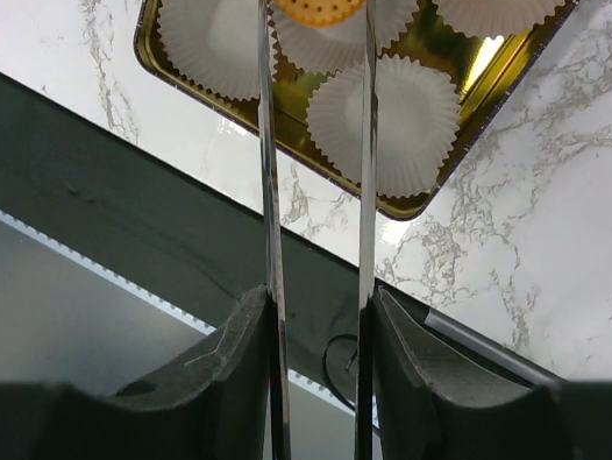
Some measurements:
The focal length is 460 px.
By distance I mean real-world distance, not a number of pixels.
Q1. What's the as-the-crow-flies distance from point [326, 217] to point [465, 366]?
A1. Approximately 22.9 cm

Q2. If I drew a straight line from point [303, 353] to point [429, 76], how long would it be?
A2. Approximately 23.6 cm

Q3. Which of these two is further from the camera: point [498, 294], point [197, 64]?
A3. Point [498, 294]

